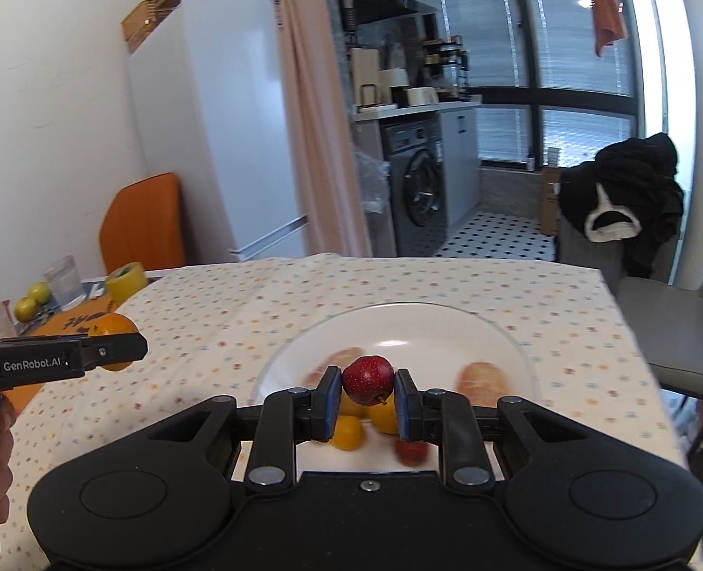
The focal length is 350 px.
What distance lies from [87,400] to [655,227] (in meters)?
1.287

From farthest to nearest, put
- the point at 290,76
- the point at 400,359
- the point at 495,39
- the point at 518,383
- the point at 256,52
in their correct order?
the point at 495,39 > the point at 290,76 > the point at 256,52 > the point at 400,359 > the point at 518,383

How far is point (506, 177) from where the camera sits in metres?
2.400

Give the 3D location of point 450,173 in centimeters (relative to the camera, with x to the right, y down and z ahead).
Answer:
(63.3, -73.0, 211.4)

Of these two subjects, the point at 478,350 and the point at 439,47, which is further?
the point at 439,47

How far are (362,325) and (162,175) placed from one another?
43.39 inches

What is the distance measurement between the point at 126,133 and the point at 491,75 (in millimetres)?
2467

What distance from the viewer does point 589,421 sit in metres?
0.204

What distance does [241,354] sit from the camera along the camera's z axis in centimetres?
35.9

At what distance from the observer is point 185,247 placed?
122.2 cm

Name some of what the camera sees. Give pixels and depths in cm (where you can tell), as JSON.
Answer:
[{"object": "grey chair", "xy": [678, 344]}, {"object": "orange chair", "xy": [143, 223], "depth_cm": 109.0}, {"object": "small red fruit", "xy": [368, 372], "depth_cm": 13.2}, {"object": "glass", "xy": [65, 279]}, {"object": "white plate", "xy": [407, 321], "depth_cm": 31.5}]

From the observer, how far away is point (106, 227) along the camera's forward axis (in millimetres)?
1116

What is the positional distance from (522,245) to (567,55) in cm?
148.1

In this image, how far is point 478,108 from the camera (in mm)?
2365

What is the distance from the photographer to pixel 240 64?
903 millimetres

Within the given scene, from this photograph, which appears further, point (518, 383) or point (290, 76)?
point (290, 76)

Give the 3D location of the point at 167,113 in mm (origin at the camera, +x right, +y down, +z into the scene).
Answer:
(-625, -577, 951)

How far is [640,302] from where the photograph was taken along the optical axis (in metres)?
0.733
